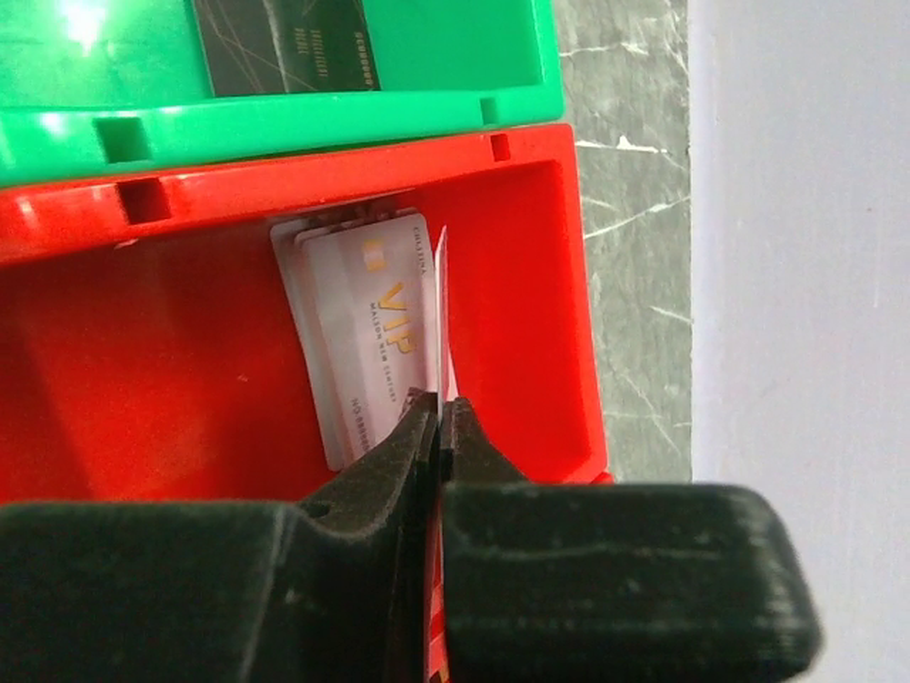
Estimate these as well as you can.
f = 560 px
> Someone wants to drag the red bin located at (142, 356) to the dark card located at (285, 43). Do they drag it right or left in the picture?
right
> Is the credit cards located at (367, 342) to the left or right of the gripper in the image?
left
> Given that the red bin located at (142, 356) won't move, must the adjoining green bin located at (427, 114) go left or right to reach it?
left
